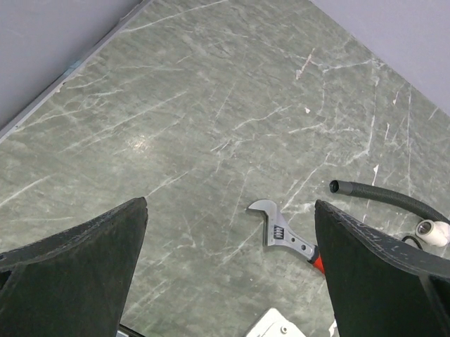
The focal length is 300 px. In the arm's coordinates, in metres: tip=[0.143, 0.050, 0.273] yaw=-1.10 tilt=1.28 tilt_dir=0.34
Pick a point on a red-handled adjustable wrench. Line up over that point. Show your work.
Red-handled adjustable wrench: pixel (279, 234)
Where the gripper would land: (148, 252)
Error right in the picture ≈ 0.180 m
Error up in the picture ≈ 0.034 m
Picture right, in the arm's axes = (cos(yaw), sin(yaw)) = (cos(-1.10), sin(-1.10)) = (0.454, -0.891)
Picture up, in the arm's axes = (-sin(yaw), cos(yaw)) = (0.891, 0.454)
Move = error right × picture right + error up × picture up = 0.180 × (0.454, -0.891) + 0.034 × (0.891, 0.454) = (0.112, -0.145) m
New position = tip + move = (0.143, 0.050) + (0.112, -0.145) = (0.255, -0.095) m
Length of the move = √(0.112² + (-0.145)²) = 0.183 m
Lined up to begin with (within 0.02 m)? 0.183 ≥ 0.02, so no
